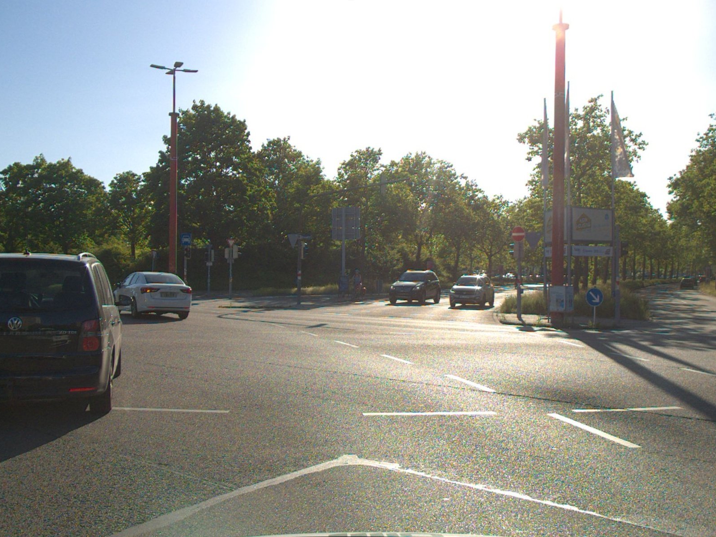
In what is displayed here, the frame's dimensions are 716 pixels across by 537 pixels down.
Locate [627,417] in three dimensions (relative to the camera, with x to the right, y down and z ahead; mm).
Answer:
(2680, 1413, 7247)

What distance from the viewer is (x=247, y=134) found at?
185ft

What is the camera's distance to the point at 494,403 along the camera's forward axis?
8083mm

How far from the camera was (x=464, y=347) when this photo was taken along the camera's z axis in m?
14.5

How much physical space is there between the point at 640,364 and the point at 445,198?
61234 millimetres

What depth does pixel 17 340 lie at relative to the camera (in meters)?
6.32

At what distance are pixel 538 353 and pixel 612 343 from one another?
3355mm

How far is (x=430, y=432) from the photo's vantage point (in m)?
6.67

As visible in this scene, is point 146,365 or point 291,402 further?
point 146,365

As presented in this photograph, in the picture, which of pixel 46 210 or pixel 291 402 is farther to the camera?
pixel 46 210

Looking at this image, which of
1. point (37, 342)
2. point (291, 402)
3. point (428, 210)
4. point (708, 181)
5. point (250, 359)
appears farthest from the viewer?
point (428, 210)

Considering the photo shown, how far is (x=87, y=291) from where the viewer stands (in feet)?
21.5

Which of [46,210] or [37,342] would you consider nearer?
[37,342]

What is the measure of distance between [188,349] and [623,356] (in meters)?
7.87

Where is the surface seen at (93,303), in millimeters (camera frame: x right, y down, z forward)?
(-2390, 299, 6507)

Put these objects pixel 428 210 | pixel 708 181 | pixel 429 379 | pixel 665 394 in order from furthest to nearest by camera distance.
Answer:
pixel 428 210 → pixel 708 181 → pixel 429 379 → pixel 665 394

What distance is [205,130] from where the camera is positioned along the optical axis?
182ft

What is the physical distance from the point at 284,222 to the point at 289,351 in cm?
5925

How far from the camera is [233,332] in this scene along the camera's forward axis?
1707 centimetres

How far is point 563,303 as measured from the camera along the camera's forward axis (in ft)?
83.9

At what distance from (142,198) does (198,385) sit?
5357cm

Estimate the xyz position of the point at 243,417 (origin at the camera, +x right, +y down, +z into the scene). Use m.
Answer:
(-1.14, 1.41, 7.17)

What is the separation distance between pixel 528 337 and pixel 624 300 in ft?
46.1
